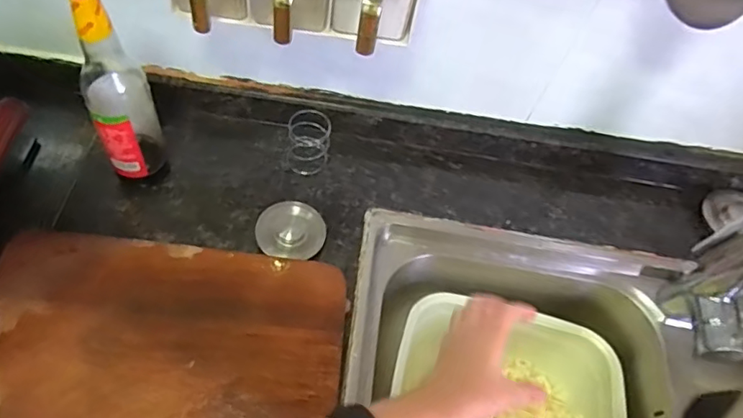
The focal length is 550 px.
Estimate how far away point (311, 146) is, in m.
0.680
